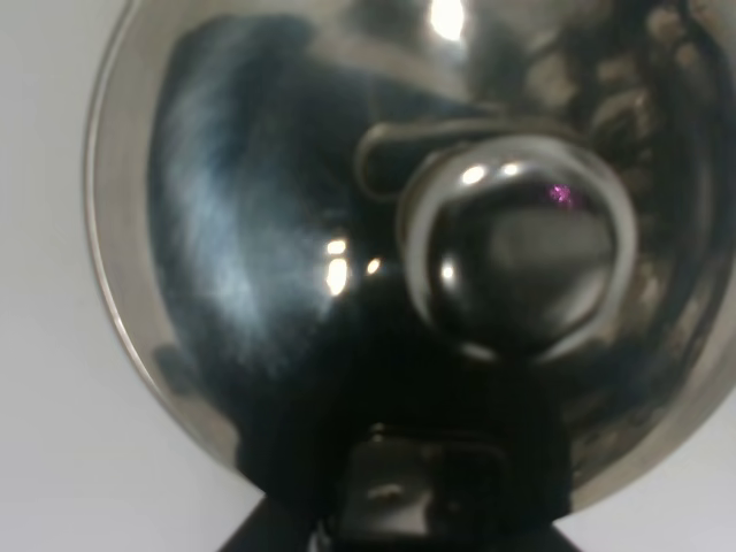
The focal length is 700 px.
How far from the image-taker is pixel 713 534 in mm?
217

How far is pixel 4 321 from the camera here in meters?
0.276

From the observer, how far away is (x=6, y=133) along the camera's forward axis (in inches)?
10.58

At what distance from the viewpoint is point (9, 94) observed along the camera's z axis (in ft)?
0.879

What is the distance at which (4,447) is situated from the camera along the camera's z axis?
11.01 inches

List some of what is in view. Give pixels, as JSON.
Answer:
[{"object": "stainless steel teapot", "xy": [254, 288]}]

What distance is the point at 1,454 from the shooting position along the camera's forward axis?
0.280 metres

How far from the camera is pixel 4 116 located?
10.54 inches

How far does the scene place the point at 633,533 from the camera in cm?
23.8
